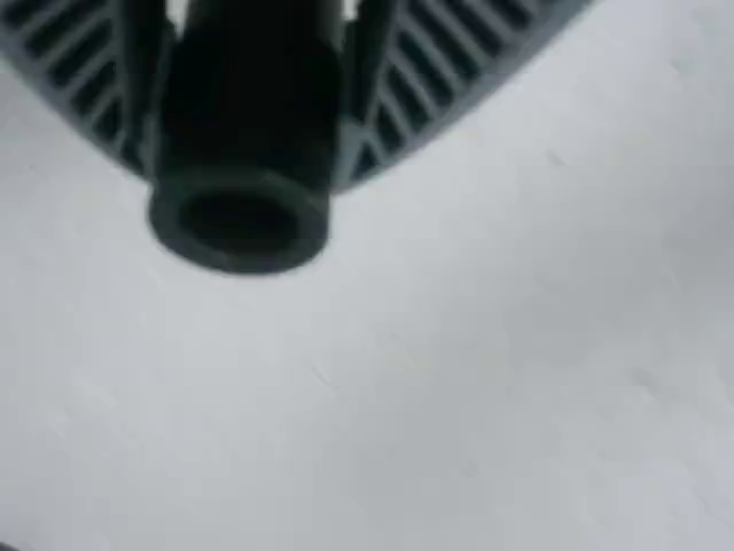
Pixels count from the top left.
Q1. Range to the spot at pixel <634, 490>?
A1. Somewhere near 0.226 metres.

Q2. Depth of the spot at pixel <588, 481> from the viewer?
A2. 0.230 metres.

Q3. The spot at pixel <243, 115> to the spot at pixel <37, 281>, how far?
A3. Approximately 0.292 metres.

